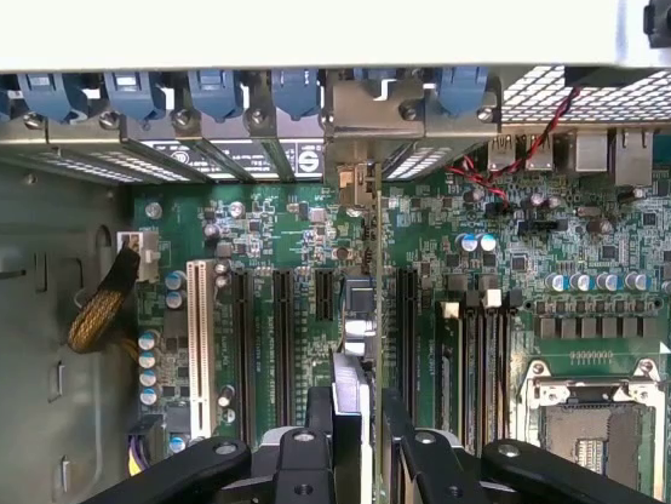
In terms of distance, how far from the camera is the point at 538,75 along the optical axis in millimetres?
143

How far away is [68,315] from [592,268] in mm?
245

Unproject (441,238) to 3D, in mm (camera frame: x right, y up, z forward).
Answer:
(53, 7, 241)

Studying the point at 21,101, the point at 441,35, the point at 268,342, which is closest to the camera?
the point at 441,35

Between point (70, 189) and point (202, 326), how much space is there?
0.084 metres

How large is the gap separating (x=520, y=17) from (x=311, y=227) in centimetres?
16.1

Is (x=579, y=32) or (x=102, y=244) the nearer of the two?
(x=579, y=32)

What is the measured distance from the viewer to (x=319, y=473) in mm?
90

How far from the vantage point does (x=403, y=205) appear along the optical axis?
0.240 m

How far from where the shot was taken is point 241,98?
0.121 metres

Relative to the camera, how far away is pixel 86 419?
7.81 inches

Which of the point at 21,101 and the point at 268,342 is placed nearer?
the point at 21,101

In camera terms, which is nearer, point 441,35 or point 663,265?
point 441,35

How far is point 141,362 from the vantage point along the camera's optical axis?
229mm

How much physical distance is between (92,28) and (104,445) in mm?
194

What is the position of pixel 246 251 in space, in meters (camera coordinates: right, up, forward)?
(-0.045, 0.000, 0.238)

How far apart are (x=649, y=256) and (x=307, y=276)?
0.174 metres

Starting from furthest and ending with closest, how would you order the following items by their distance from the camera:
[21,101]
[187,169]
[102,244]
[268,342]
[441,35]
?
[268,342] → [102,244] → [187,169] → [21,101] → [441,35]

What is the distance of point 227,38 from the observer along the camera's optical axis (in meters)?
0.085

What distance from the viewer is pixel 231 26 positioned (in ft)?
0.278

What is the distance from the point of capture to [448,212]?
241 mm

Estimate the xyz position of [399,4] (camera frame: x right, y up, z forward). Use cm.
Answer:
(1.1, 4.4, 8.6)

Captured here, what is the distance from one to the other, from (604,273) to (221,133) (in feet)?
0.674
